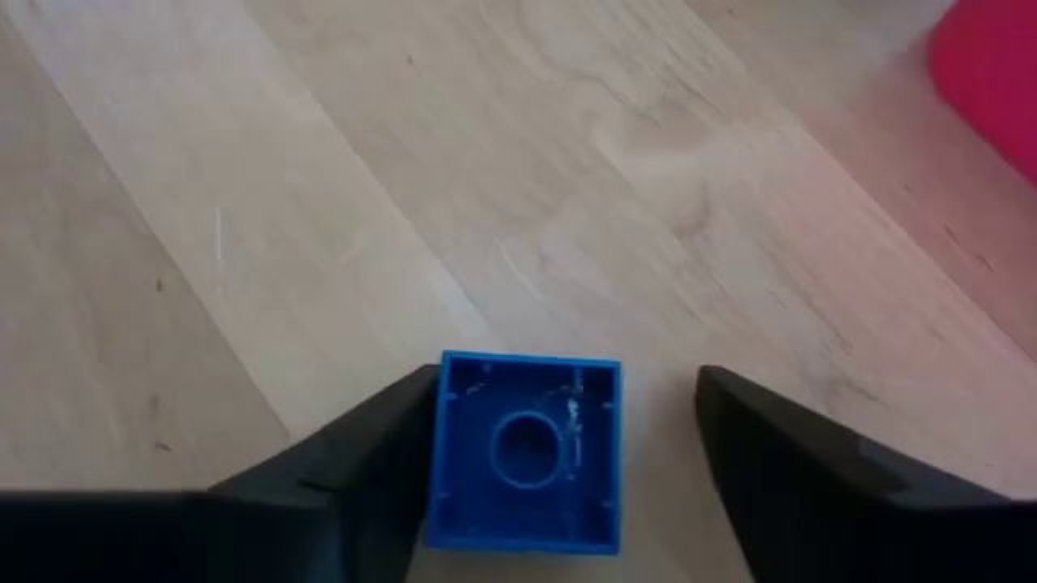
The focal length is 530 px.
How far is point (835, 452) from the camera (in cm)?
6.8
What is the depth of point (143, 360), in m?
0.108
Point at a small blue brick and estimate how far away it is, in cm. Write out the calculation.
Position in the image: (525, 454)
Edge pixels: (522, 549), (532, 355)
Span in the image = sqrt((532 - 522)^2 + (549 - 355)^2) = 194 px
Physical span ≈ 3.1 cm
Distance from the camera = focal length * physical span / span in the image = 530 * 3.1 / 194 = 8.5 cm
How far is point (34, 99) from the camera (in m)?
0.120
